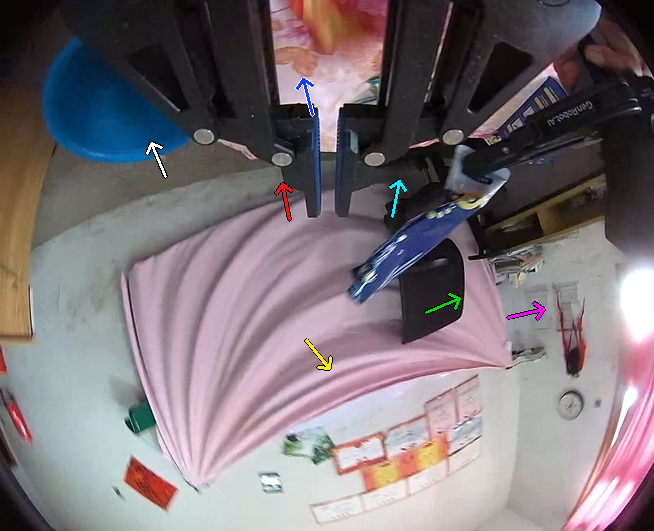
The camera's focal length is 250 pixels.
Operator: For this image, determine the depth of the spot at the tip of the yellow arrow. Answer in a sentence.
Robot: The distance between the lens and the spot at the tip of the yellow arrow is 40.4 inches.
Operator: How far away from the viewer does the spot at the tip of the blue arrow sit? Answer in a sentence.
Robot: The distance from the camera to the spot at the tip of the blue arrow is 8.9 inches.
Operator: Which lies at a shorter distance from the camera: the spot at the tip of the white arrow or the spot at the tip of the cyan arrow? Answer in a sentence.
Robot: Between the spot at the tip of the white arrow and the spot at the tip of the cyan arrow, the one closer to the camera is the spot at the tip of the white arrow.
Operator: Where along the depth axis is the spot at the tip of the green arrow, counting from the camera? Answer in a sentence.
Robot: From where the picture was taken, the spot at the tip of the green arrow is about 45.4 inches away.
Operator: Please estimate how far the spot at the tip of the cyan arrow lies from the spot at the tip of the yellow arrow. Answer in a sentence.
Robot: Going straight from the spot at the tip of the cyan arrow to the spot at the tip of the yellow arrow covers 39.2 inches.
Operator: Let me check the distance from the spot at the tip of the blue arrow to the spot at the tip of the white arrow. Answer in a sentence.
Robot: The Euclidean distance from the spot at the tip of the blue arrow to the spot at the tip of the white arrow measures 10.5 inches.
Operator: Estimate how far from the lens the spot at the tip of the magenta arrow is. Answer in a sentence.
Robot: The z-distance from the camera to the spot at the tip of the magenta arrow is 43.6 inches.
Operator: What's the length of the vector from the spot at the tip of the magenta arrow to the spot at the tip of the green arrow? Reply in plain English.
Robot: Straight-line distance, the spot at the tip of the magenta arrow to the spot at the tip of the green arrow: 25.5 inches.
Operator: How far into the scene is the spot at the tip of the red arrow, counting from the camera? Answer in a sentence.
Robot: The distance between the camera and the spot at the tip of the red arrow comes out to 46.8 inches.
